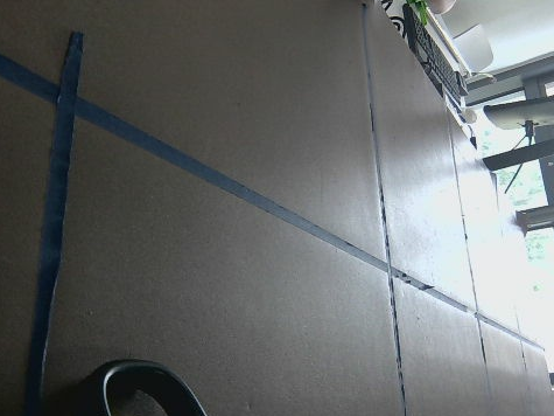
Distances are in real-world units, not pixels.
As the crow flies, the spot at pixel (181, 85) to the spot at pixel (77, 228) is 12.5 centimeters.
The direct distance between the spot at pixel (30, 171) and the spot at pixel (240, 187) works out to 15.6 centimeters.
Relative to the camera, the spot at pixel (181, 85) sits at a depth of 33.0 centimeters.
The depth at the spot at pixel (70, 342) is 22.6 centimeters.
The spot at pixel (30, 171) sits 22.8 centimeters from the camera.
